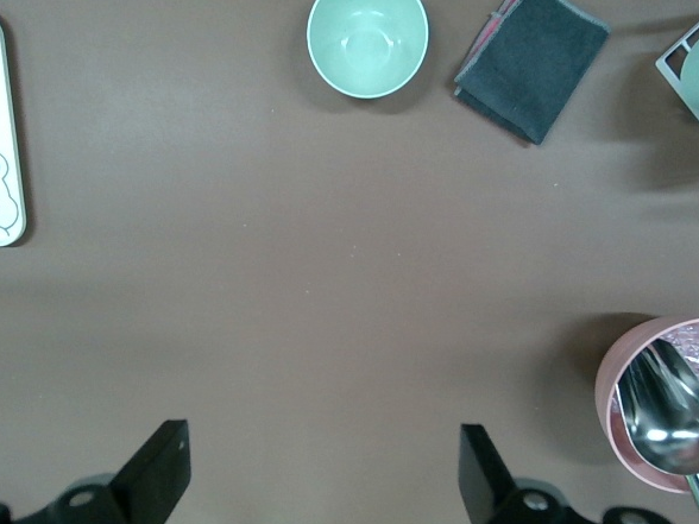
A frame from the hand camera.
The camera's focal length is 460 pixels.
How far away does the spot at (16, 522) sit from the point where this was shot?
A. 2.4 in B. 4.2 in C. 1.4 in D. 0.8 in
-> B.
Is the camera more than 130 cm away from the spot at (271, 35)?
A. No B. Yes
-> A.
